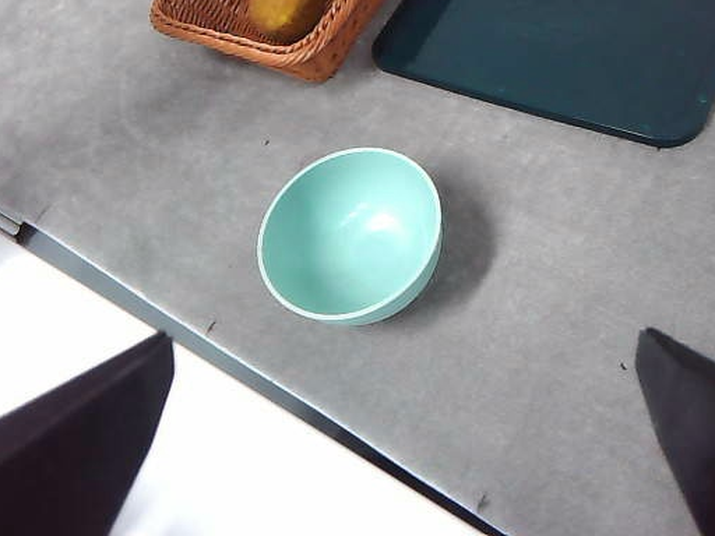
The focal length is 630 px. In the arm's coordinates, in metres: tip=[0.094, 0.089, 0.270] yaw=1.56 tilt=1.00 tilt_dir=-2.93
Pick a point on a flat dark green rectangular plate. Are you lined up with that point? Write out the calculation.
Flat dark green rectangular plate: at (569, 34)
Spot straight below the gripper: (568, 522)
Offset right in the image ~ 0.048 m
Offset up in the image ~ 0.332 m
Image right, in the arm's axes = (cos(yaw), sin(yaw)) = (cos(1.56), sin(1.56)) = (0.011, 1.000)
Image up, in the arm's axes = (-sin(yaw), cos(yaw)) = (-1.000, 0.011)
Move = offset right * image right + offset up * image up = 0.048 * (0.011, 1.000) + 0.332 * (-1.000, 0.011) = (-0.331, 0.052) m
New position = tip + move = (0.094, 0.089) + (-0.331, 0.052) = (-0.237, 0.141) m
Distance to move = sqrt((-0.331)**2 + 0.052**2) = 0.335 m
Lined up (within 0.02 m)? 0.335 >= 0.02, so no
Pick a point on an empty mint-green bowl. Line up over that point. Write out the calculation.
Empty mint-green bowl: at (349, 235)
Spot straight below the gripper: (568, 522)
Offset right in the image ~ -0.122 m
Offset up in the image ~ 0.182 m
Image right, in the arm's axes = (cos(yaw), sin(yaw)) = (cos(1.56), sin(1.56)) = (0.011, 1.000)
Image up, in the arm's axes = (-sin(yaw), cos(yaw)) = (-1.000, 0.011)
Move = offset right * image right + offset up * image up = -0.122 * (0.011, 1.000) + 0.182 * (-1.000, 0.011) = (-0.183, -0.120) m
New position = tip + move = (0.094, 0.089) + (-0.183, -0.120) = (-0.089, -0.031) m
Distance to move = sqrt((-0.183)**2 + (-0.120)**2) = 0.219 m
Lined up already (within 0.02 m)? 0.219 >= 0.02, so no
